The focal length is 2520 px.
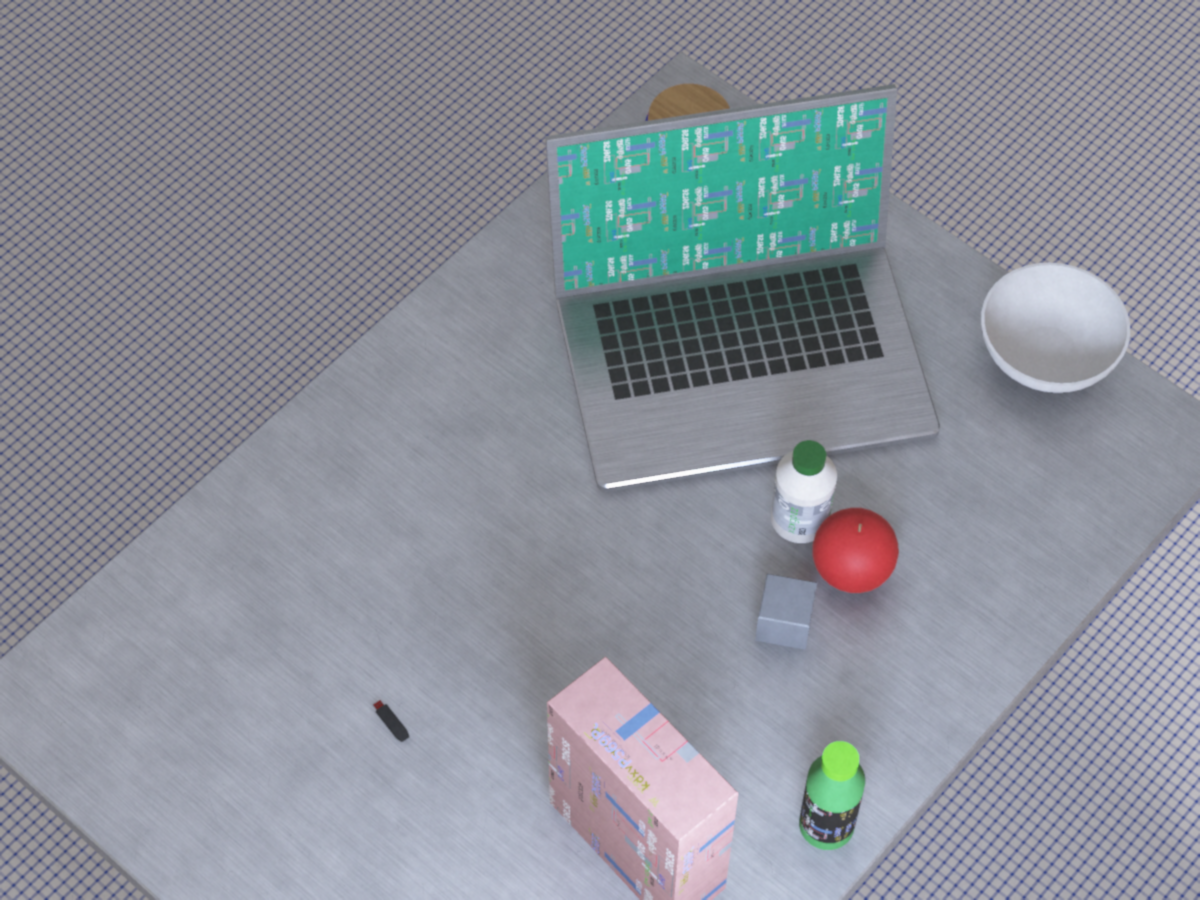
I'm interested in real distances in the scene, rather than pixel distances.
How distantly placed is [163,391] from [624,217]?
4.257ft

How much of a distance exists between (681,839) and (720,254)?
699 mm

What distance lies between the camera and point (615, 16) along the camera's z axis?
3.867 m

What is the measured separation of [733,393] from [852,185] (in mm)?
231

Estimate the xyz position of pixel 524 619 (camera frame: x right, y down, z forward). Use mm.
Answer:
(-68, 153, 2276)

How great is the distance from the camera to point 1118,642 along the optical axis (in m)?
3.314

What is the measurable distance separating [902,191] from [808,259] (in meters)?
1.264

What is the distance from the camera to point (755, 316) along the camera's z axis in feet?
7.986

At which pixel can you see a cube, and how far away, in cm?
[786,611], 223.1 cm

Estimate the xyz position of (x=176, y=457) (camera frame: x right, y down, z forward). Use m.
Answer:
(-0.581, 0.010, 3.452)

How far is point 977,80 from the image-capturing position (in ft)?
12.486

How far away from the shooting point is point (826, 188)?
7.891ft

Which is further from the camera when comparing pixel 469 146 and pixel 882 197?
pixel 469 146

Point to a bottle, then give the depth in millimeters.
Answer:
(832,797), 2076 millimeters

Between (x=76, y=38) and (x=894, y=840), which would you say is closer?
(x=894, y=840)

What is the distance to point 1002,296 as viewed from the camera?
2.426m

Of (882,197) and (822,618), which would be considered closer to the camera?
(822,618)

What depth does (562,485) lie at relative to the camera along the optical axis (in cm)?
235.0

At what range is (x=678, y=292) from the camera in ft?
8.032
